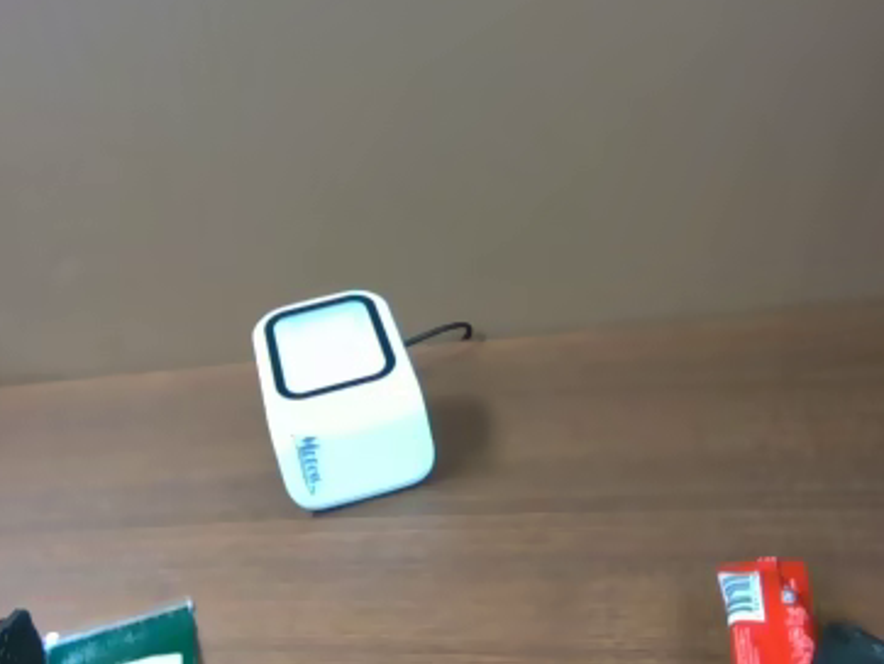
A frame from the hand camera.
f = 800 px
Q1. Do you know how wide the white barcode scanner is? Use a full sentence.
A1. The estimated width of the white barcode scanner is 8.8 cm.

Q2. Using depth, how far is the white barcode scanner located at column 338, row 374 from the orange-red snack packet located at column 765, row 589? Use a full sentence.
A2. In the real scene, the white barcode scanner located at column 338, row 374 and the orange-red snack packet located at column 765, row 589 are separated by 26.0 cm, point to point.

